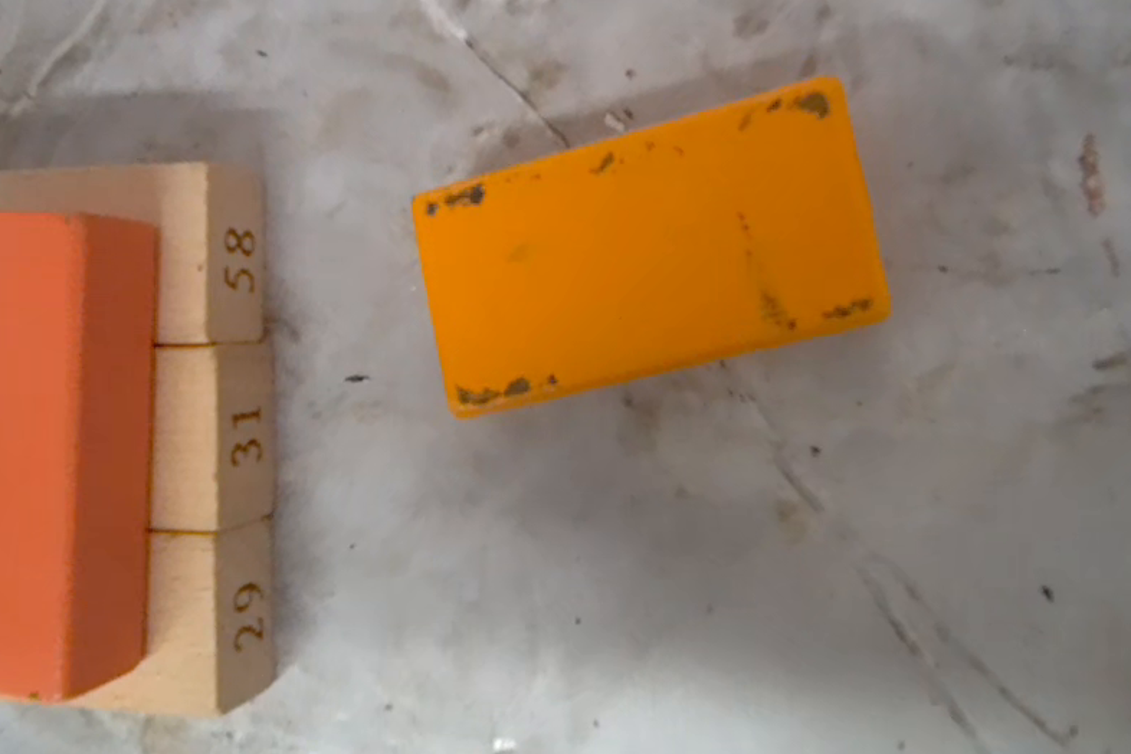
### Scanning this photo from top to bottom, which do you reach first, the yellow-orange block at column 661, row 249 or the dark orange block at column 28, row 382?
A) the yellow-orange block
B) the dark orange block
A

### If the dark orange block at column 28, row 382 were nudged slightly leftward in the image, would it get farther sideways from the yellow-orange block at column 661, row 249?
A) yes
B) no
A

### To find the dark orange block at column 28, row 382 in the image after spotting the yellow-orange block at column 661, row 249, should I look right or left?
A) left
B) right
A

